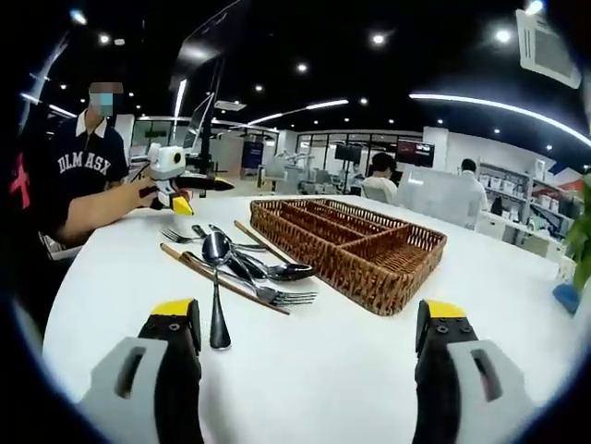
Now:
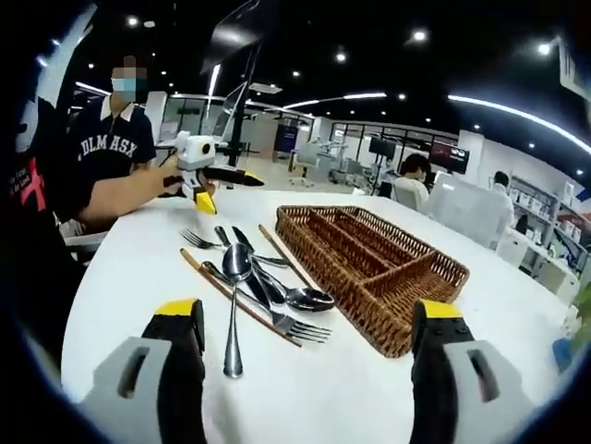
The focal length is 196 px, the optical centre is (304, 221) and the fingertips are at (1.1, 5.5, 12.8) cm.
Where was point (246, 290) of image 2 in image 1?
[227, 270]
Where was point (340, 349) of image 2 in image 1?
[328, 312]
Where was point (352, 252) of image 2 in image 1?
[327, 232]
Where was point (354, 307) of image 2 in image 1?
[336, 272]
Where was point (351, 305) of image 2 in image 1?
[333, 271]
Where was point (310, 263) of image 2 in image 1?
[287, 244]
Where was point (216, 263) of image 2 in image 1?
[195, 252]
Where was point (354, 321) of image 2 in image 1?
[338, 287]
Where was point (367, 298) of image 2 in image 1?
[347, 256]
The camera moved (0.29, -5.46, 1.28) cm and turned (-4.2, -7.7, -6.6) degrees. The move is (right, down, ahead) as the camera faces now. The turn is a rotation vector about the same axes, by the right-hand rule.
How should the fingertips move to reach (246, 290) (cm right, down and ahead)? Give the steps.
Same point in image 1: (227, 270)
Lens distortion: small
Corrected for the turn = (227, 270) rotated by (4.2, 7.7, 6.6) degrees = (253, 246)
Disparity in y = 246 - 290 = -44 px
Pixels from centre = 246 - 221 = 25 px
Depth = (focal length × move down - pixels from centre × move ahead) / disparity = (196 × (-5.46) - 25 × 1.28) / (-44) = (-1070.16 - 32) / (-44) = -1102.16 / (-44) = 25.0 cm
Right of the camera ≈ -8.0 cm
Down from the camera ≈ 9.5 cm
From the fingertips = (right, down, depth) - fingertips = (-8.0, 9.5, 25.0) - (1.1, 5.5, 12.8) = (-9.1, 4.0, 12.2) cm
Between the fingers? no
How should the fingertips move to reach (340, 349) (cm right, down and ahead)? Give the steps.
Same point in image 1: (328, 312)
Lens distortion: too large to triangulate
Depth ≈ 18.3 cm
Right of the camera ≈ 4.0 cm
Down from the camera ≈ 14.2 cm
From the fingertips = (right, down, depth) - fingertips = (4.0, 14.2, 18.3) - (1.1, 5.5, 12.8) = (2.9, 8.7, 5.5) cm
Between the fingers? no
